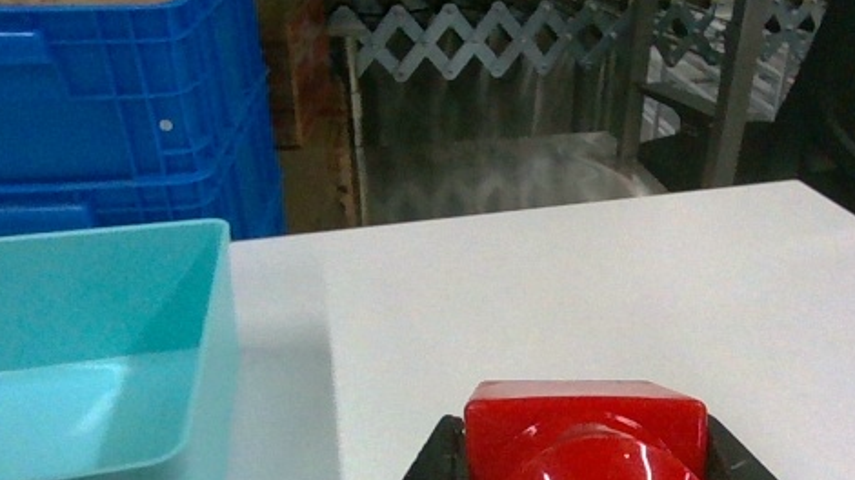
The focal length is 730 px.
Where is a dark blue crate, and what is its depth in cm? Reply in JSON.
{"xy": [108, 91], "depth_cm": 64.9}
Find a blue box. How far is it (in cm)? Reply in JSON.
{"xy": [80, 353], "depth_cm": 51.4}
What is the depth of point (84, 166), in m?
0.680
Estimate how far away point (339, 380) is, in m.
0.515
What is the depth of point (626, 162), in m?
1.581
